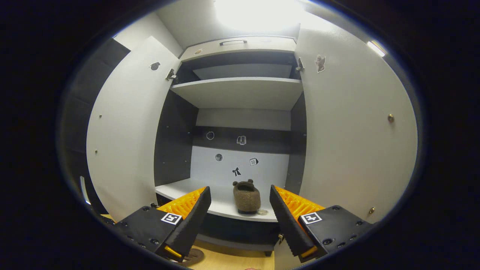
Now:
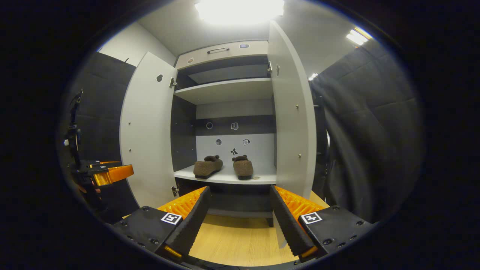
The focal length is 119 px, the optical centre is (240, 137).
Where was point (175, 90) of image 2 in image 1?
[173, 84]
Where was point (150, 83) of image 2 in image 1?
[142, 70]
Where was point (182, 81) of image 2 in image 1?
[183, 76]
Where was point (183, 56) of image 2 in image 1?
[191, 48]
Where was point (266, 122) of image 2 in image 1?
[281, 139]
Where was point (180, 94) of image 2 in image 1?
[178, 90]
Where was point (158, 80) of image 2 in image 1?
[153, 68]
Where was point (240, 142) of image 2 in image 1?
[245, 161]
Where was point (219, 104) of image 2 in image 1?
[226, 110]
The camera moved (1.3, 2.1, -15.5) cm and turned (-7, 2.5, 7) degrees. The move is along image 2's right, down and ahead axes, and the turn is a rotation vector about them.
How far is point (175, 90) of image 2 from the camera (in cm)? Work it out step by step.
Match in image 1: (173, 84)
Lens distortion: too large to triangulate
Depth by eye: about 49.5 cm
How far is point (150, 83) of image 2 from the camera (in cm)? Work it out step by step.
Match in image 1: (142, 70)
Lens distortion: too large to triangulate
Depth by eye: about 32.8 cm
